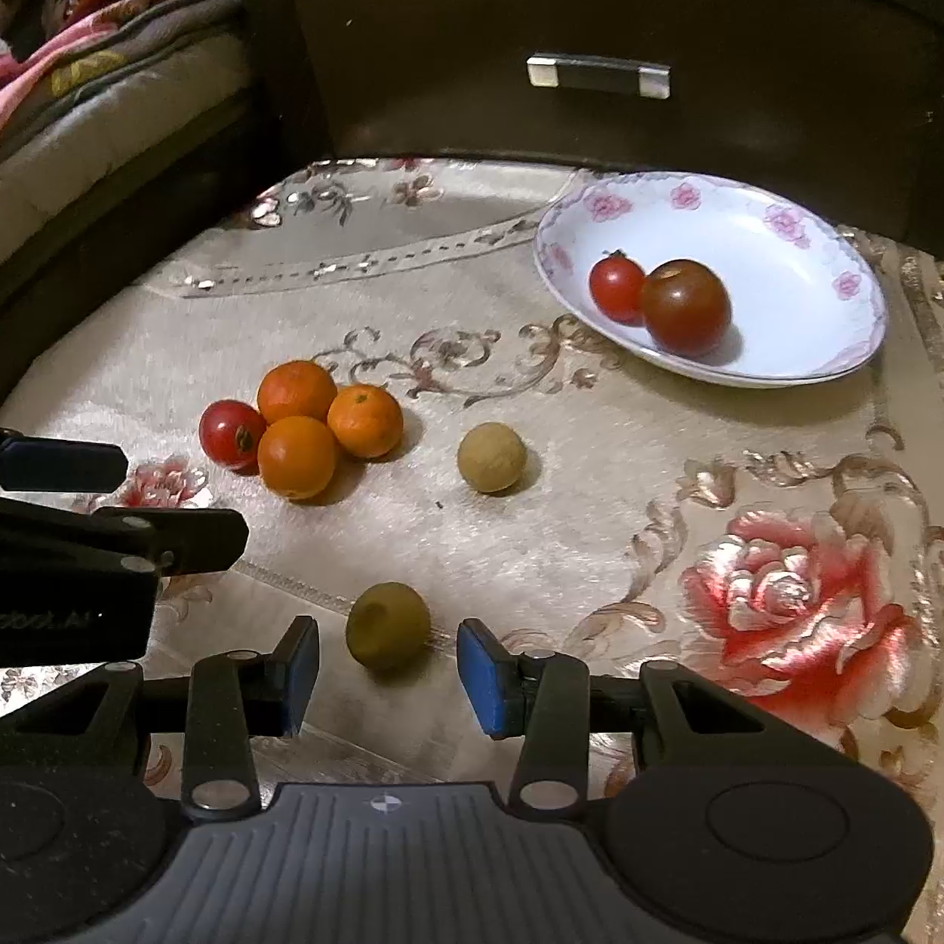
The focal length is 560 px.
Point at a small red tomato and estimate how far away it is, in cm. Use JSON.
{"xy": [233, 428], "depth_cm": 22.5}
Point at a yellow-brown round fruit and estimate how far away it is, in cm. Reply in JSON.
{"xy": [493, 455], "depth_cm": 19.9}
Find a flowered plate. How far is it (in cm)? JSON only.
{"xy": [807, 302], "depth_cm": 21.2}
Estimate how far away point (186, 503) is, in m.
0.238
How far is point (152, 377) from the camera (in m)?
0.293
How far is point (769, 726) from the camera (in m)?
0.061
